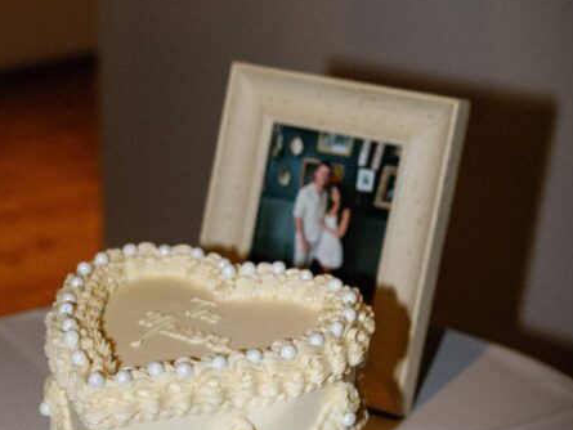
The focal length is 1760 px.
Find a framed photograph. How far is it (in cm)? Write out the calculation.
Pixel: (340, 197)
Edge pixels: (246, 63), (415, 393)
Span in pixels = sqrt((415 - 246)^2 + (393 - 63)^2) = 371 px
Physical span ≈ 26.6 cm
Depth = focal length * physical span / span in pixels = 1760 * 26.6 / 371 = 126.2 cm
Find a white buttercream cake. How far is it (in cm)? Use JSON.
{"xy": [200, 429], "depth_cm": 95.7}
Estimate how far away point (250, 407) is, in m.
0.96
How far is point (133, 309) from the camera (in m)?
1.05
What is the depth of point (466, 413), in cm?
122.4
